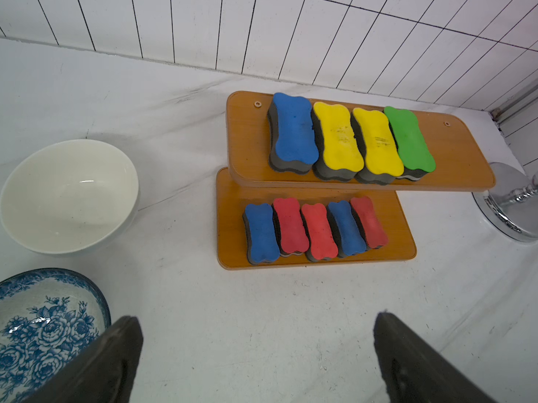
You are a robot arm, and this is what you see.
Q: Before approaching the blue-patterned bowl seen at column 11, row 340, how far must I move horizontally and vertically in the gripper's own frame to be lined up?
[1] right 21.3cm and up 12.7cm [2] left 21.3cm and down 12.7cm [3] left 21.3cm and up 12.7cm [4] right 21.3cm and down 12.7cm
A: 2
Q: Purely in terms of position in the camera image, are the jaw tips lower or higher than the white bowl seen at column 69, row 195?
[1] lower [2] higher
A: 1
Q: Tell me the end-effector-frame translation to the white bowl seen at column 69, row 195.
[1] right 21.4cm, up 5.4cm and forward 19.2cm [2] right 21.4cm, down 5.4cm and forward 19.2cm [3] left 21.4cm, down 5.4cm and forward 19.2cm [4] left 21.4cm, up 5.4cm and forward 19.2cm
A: 3
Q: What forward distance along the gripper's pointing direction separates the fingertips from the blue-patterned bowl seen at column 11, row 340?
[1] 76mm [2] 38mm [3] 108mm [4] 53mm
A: 1
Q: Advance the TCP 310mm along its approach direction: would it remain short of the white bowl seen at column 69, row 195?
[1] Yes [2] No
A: 2
